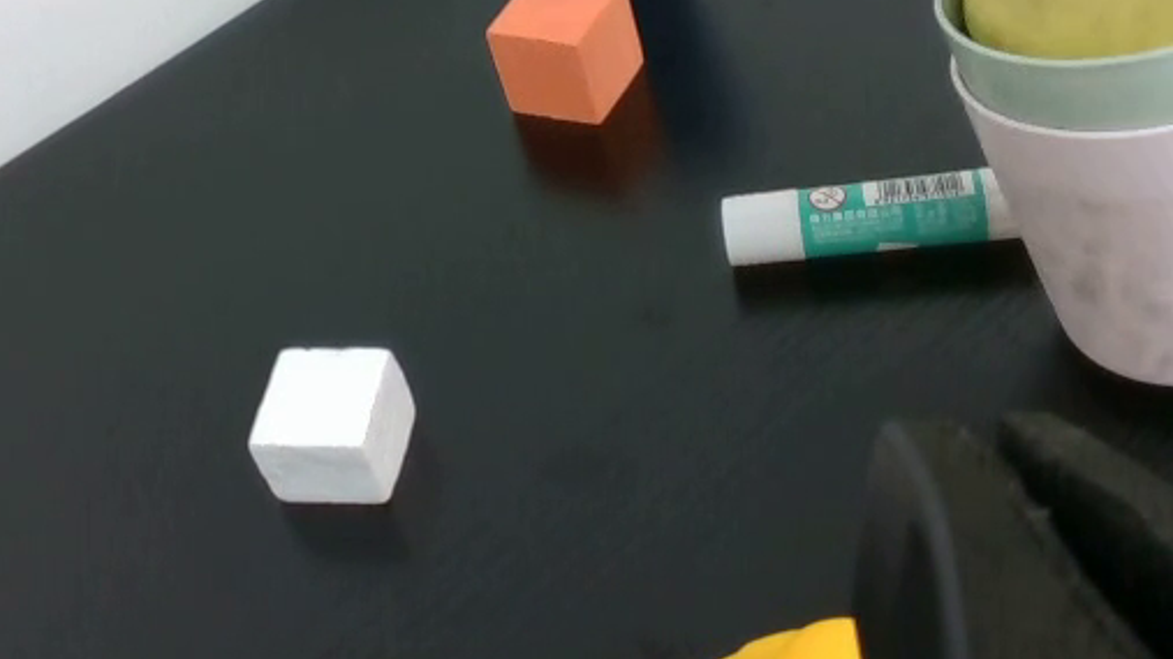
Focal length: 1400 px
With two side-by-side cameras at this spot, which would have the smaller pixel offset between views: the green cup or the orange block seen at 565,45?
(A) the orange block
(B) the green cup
A
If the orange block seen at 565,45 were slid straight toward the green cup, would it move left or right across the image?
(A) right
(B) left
A
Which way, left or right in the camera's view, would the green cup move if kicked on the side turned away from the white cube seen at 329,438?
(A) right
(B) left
B
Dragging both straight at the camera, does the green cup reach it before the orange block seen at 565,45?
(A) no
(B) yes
B
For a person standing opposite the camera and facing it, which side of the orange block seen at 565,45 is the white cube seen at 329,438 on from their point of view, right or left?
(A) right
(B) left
A
